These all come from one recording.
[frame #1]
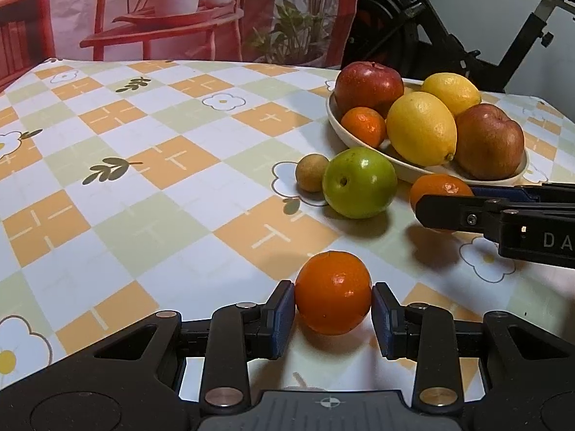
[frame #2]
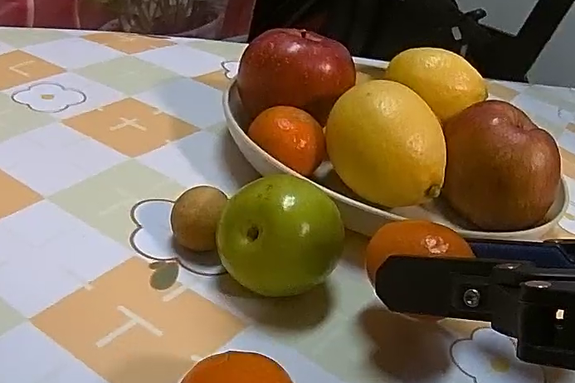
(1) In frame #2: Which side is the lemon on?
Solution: right
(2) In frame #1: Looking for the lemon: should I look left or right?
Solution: right
